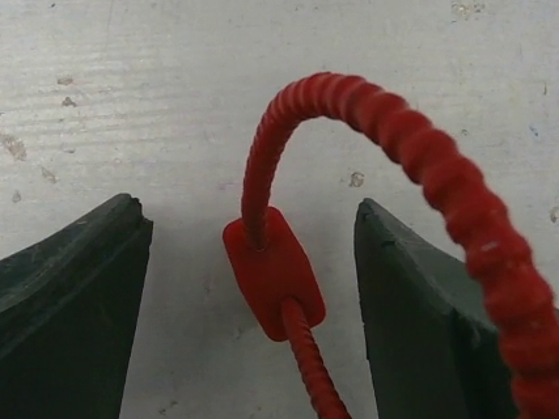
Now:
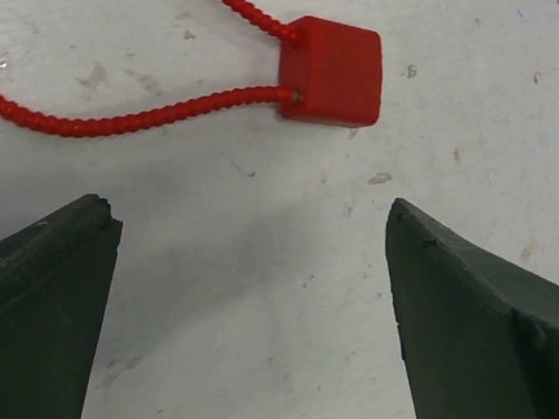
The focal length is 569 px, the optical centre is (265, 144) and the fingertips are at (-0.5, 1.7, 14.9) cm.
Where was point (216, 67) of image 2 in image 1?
[94, 138]
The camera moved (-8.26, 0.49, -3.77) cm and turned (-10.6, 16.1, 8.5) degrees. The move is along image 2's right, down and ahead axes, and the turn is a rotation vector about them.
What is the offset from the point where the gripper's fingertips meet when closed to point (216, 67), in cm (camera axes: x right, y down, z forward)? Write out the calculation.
Same point in image 1: (94, 138)
Lens distortion: small
Without the rotation = (94, 138) rotated by (10.6, -16.1, -8.5) degrees = (-114, 65)
Shift in x = -114 - 216 = -330 px
Pixels from centre = -114 - 265 = -379 px
Depth = (focal length × move right - pixels from centre × move ahead) / shift = (569 × (-8.26) - (-379) × (-3.77)) / (-330) = (-4699.94 - 1428.83) / (-330) = -6128.77 / (-330) = 18.6 cm
Right of the camera = (x - centre x) × depth / focal length = (216 - 265) × 18.6 / 569 = -1.6 cm
Down from the camera = (y - centre y) × depth / focal length = (67 - 144) × 18.6 / 569 = -2.5 cm
From the fingertips = (right, down, depth) - fingertips = (-1.6, -2.5, 18.6) - (-0.5, 1.7, 14.9) = (-1.1, -4.2, 3.7) cm
Would closing now pinch that exact spot? no
